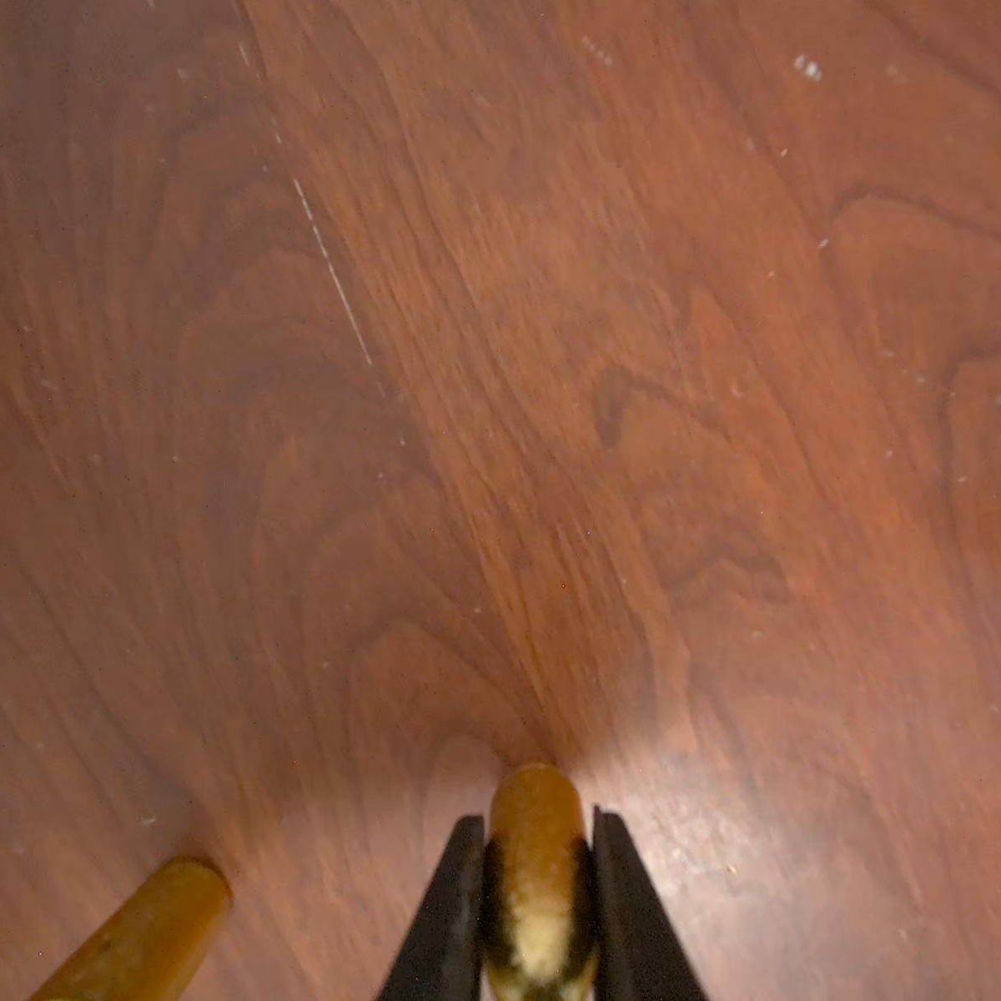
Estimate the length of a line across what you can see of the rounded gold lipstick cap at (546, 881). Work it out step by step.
Real span ≈ 1.3 cm
Opposite edges: (492, 881), (589, 881)
Span in pixels = 589 − 492 = 97 px
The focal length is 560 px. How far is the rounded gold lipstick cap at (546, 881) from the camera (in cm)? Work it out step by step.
Depth = focal length × real span / span in pixels = 560 × 1.3 / 97 = 7.5 cm
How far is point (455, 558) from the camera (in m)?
0.12
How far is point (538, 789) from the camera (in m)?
0.10
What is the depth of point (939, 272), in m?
0.12
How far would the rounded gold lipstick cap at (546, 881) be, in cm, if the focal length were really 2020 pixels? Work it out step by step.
Depth = focal length × real span / span in pixels = 2020 × 1.3 / 97 = 27.1 cm
